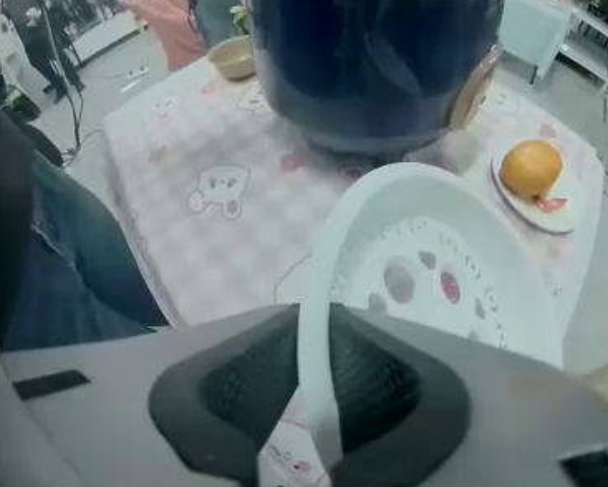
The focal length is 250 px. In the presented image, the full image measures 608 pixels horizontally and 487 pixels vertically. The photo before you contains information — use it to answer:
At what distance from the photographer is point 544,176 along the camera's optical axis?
22.3 cm

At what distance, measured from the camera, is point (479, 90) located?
182 millimetres

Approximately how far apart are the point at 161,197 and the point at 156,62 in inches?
111.17

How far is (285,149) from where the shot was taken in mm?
343

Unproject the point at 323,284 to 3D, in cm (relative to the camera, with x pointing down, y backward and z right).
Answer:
(1.9, -11.5, 0.9)

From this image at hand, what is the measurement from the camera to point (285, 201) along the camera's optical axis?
315mm

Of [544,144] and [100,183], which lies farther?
[100,183]

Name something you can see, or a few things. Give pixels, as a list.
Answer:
- steamer tray (431, 262)

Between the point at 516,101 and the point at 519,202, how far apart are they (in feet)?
0.838

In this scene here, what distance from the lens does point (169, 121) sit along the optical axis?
39.7cm

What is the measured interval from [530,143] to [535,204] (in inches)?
3.24

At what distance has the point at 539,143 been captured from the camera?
22.4cm

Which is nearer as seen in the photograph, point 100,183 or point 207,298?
point 207,298

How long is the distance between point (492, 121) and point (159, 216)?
546 millimetres

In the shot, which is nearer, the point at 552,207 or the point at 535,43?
the point at 552,207

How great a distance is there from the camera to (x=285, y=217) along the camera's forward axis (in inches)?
12.08

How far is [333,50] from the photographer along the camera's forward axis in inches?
6.33

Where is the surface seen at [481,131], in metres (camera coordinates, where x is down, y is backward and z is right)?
(-0.167, -0.317, 0.285)
